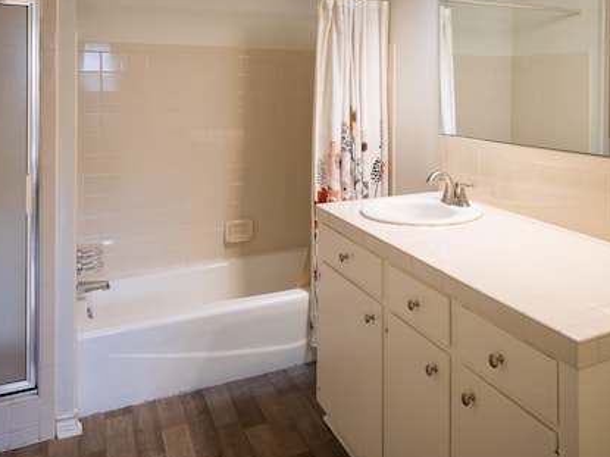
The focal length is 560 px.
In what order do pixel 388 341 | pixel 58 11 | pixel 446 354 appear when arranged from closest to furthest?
pixel 446 354, pixel 388 341, pixel 58 11

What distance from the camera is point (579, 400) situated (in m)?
1.00

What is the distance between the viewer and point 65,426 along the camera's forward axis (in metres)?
2.25

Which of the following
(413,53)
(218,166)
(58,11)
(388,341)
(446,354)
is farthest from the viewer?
(218,166)

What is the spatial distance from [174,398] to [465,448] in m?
1.57

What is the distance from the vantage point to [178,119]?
319 centimetres

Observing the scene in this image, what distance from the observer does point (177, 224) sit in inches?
128

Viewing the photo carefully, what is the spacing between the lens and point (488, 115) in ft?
7.21

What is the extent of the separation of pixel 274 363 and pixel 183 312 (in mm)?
544

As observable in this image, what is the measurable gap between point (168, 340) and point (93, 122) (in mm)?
1263

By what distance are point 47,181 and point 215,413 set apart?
3.87ft

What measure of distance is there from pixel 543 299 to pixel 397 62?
1.82 metres

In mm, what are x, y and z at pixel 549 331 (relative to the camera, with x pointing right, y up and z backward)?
(469, -198, -1062)

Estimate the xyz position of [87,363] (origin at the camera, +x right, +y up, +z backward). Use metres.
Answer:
(-0.93, -0.58, -2.36)

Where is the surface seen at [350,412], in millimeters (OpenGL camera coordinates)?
(163, -659, -1972)

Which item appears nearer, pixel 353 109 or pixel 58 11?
pixel 58 11

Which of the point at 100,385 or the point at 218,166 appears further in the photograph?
the point at 218,166

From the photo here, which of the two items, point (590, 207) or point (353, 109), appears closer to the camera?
point (590, 207)

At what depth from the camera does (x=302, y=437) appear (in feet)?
7.30

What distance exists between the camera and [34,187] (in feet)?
7.00

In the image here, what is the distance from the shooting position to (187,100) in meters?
3.20

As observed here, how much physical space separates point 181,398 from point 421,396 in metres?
1.38

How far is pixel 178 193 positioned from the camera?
3243 millimetres
